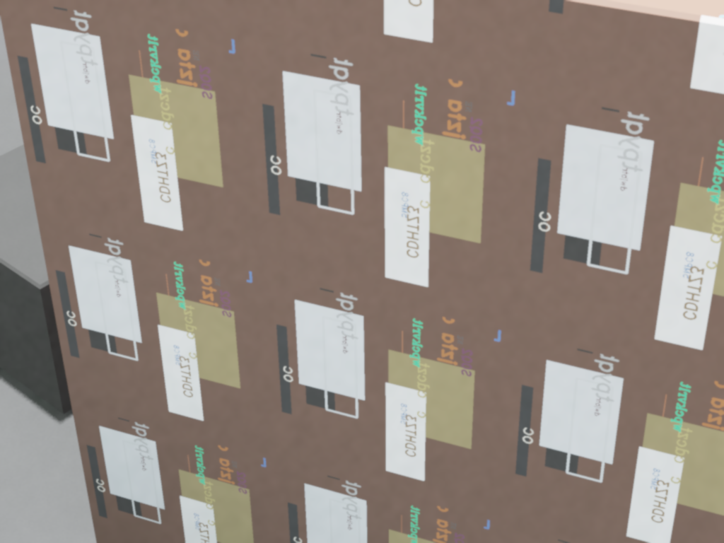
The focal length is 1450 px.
From the viewpoint of this photo, pixel (442, 69) is 263mm away.
From the look of it, pixel (391, 362) is 310mm from the camera.
In camera coordinates, pixel (598, 375) has a depth of 291mm.
The distance from the camera to pixel (240, 380) is 332mm.
From where the picture was taken, pixel (327, 365) is about 318mm away.
From where the picture was taken, pixel (651, 226) is about 266mm away.
